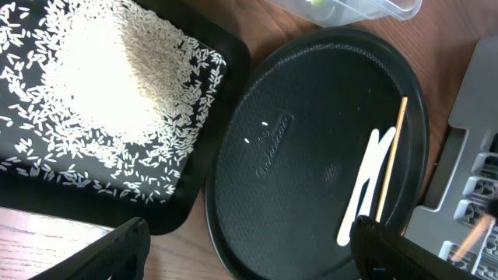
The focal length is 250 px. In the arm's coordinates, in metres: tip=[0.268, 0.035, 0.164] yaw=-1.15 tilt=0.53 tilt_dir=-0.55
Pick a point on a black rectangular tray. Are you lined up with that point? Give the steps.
Black rectangular tray: at (29, 194)
Going straight down, the gripper lands at: (172, 146)
Error right in the picture ≈ -0.112 m
Error up in the picture ≈ -0.029 m
Picture right, in the arm's axes = (cos(yaw), sin(yaw)) = (cos(-1.15), sin(-1.15)) = (0.408, -0.913)
Picture up, in the arm's axes = (-sin(yaw), cos(yaw)) = (0.913, 0.408)
Move = error right × picture right + error up × picture up = -0.112 × (0.408, -0.913) + (-0.029) × (0.913, 0.408) = (-0.072, 0.090) m
Goal = tip + move = (0.268, 0.035) + (-0.072, 0.090) = (0.196, 0.125) m
Distance to move = √((-0.072)² + 0.090²) = 0.115 m
Lined up (within 0.02 m)? 0.115 ≥ 0.02, so no
